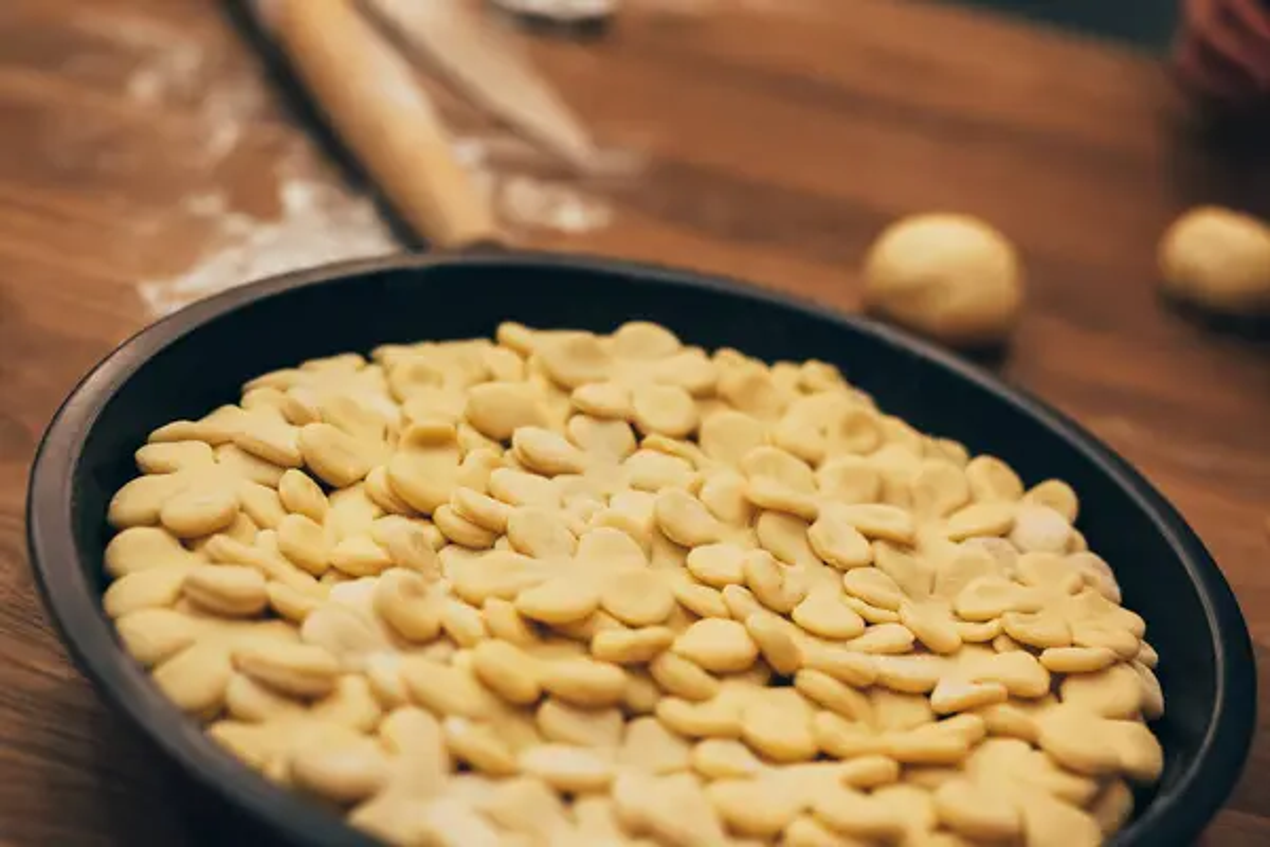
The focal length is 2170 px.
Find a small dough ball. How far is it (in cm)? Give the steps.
Position in the image: (945, 278)
Edges: (866, 257), (1021, 301)
Span in the image = √((1021 − 866)² + (301 − 257)²) = 161 px
True span ≈ 4.3 cm
Depth = focal length × true span ÷ span in the image = 2170 × 4.3 ÷ 161 = 58.0 cm
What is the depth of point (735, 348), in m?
0.50
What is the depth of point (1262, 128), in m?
0.72
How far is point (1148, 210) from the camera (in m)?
0.69
